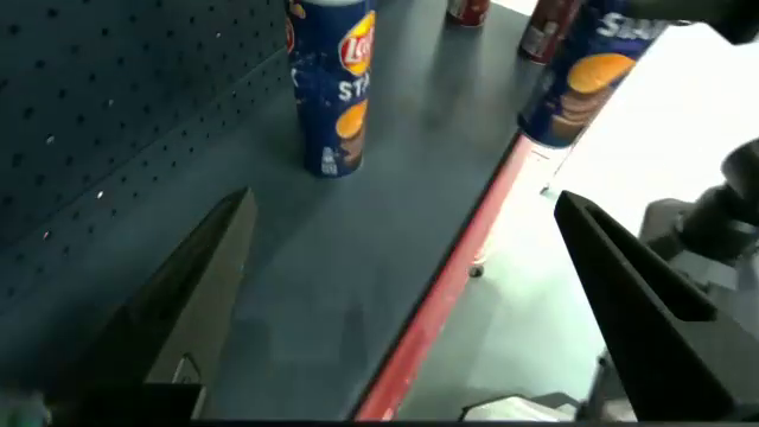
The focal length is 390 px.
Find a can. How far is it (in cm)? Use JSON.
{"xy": [330, 24], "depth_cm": 27.1}
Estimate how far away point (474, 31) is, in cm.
60.8
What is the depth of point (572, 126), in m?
0.37
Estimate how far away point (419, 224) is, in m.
0.40
